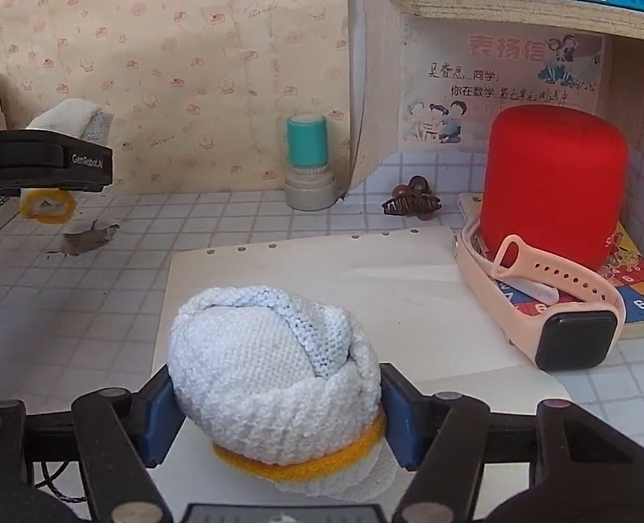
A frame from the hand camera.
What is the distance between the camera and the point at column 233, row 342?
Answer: Somewhere near 11.0 cm.
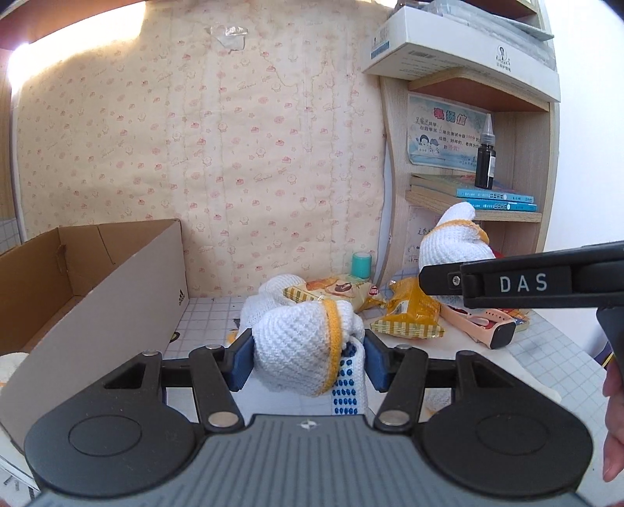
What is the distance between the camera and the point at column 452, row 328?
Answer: Somewhere near 31.8 cm.
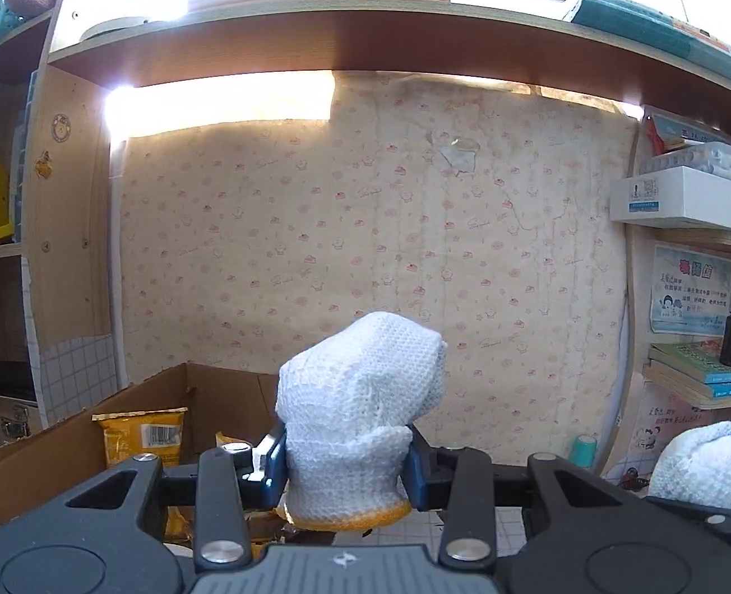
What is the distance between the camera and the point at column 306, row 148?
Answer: Somewhere near 39.3 cm.
